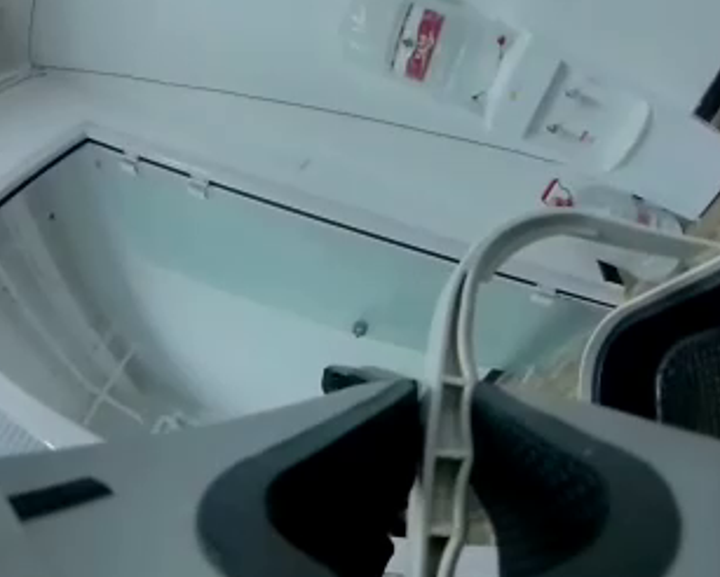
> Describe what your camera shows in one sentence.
Grey and black parts and a curved, ribbed pale strip are in the foreground, with a white recessed area edged by a dark line and clear plastic objects with red labels beyond.
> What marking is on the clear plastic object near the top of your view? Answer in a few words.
A mostly red label
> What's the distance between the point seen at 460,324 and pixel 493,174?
1191 mm
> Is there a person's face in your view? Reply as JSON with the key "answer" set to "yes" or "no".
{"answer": "no"}
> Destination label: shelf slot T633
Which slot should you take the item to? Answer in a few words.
Shelf slot T633
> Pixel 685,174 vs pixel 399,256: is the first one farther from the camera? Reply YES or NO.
NO
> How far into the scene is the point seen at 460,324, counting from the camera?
109 mm
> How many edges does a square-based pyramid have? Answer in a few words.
Eight edges
